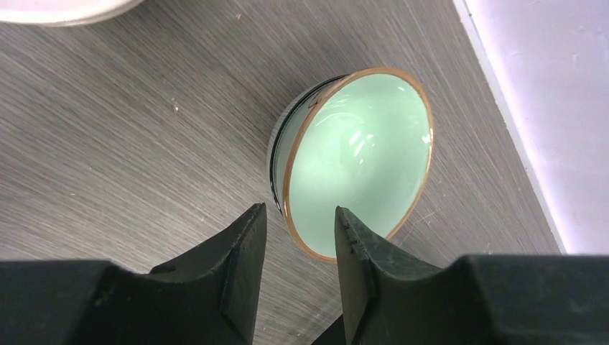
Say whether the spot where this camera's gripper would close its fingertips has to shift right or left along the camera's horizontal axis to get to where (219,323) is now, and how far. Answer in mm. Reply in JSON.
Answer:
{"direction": "left", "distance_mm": 17}

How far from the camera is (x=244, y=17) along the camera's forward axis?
20.2cm

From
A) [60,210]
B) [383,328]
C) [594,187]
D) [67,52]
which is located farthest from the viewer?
[594,187]

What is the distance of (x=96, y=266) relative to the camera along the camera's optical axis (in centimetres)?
3.4

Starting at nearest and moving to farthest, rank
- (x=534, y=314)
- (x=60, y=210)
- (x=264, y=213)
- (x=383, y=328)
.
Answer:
(x=534, y=314)
(x=383, y=328)
(x=264, y=213)
(x=60, y=210)

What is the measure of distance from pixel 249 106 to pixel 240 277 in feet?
0.50

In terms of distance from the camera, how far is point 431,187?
333 mm

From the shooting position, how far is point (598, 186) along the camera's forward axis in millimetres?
371

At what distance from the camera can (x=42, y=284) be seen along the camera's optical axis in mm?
32

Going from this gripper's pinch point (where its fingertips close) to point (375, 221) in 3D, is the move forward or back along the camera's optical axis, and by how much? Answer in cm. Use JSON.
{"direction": "forward", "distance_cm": 7.0}

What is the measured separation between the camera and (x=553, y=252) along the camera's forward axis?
1.687 ft

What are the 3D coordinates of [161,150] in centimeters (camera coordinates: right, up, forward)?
(-9.5, 1.6, 20.6)

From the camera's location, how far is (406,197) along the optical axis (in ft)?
0.71

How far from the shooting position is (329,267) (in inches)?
11.98

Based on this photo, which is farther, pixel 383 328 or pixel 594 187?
pixel 594 187

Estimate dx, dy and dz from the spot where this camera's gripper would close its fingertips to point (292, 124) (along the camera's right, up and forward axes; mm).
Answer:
(-4, 45, 18)

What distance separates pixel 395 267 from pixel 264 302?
24.0 centimetres

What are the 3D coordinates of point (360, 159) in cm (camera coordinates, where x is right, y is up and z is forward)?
(4.1, 1.1, 22.6)

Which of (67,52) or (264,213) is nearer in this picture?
(264,213)

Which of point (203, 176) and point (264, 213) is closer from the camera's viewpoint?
point (264, 213)

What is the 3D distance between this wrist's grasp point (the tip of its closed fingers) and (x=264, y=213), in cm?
1.7

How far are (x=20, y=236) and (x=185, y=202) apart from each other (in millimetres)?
96

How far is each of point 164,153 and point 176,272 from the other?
15.8 centimetres

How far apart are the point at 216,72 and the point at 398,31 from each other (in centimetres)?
15.4

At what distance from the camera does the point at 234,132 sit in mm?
223

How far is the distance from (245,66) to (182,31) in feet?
0.14

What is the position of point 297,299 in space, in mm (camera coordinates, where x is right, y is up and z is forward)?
(-6, -121, 299)
